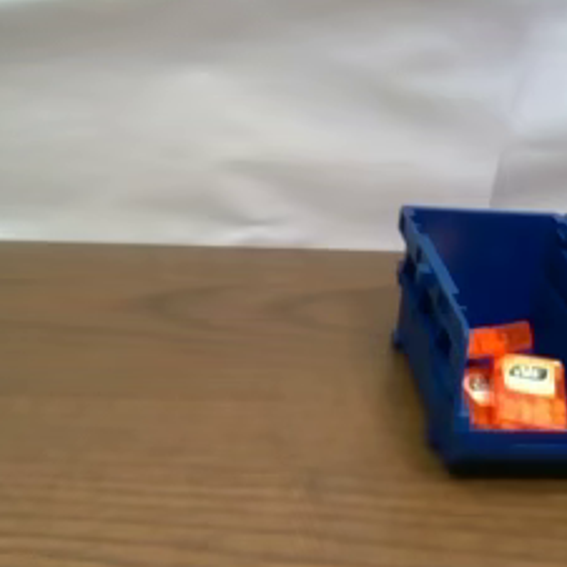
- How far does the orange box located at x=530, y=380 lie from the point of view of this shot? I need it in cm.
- ~41.3 cm
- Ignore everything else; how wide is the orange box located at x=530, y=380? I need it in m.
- ~0.035 m
